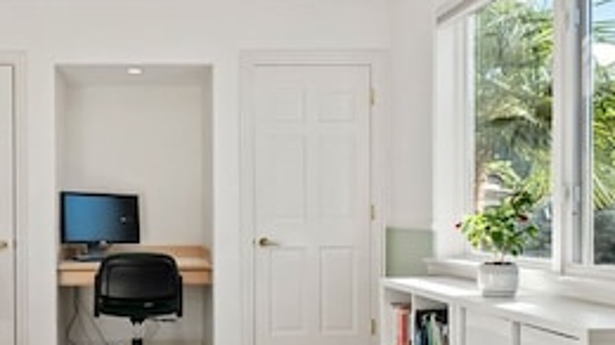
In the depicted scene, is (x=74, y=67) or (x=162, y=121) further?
(x=162, y=121)

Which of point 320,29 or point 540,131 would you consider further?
point 320,29

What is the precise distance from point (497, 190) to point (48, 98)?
2.66 metres

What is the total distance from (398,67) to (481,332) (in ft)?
7.16

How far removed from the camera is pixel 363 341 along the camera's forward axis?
437 cm

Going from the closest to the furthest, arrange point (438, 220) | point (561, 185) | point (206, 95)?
point (561, 185) < point (438, 220) < point (206, 95)

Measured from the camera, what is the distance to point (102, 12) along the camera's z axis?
4045 millimetres

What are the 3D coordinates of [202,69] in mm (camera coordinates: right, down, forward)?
(-727, -689, 4332)

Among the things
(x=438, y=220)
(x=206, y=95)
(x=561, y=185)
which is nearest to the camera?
(x=561, y=185)

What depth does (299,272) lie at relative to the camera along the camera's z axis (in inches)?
169

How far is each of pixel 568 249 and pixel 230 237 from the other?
1.97 meters

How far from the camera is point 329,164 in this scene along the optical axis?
4.40 metres

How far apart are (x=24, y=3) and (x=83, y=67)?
545mm

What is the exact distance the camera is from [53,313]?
3826mm

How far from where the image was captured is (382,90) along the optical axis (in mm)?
4508

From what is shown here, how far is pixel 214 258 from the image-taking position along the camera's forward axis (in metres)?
4.16

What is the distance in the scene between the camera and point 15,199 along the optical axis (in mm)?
3808

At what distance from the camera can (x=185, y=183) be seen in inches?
191

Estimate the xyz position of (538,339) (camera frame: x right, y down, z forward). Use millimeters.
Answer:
(734, 568, 2350)

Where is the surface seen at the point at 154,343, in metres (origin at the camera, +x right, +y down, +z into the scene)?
(-1.15, 1.30, 4.65)

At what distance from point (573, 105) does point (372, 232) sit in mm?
1699

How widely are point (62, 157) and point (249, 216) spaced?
1.49 metres

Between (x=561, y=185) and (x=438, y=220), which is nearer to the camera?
(x=561, y=185)
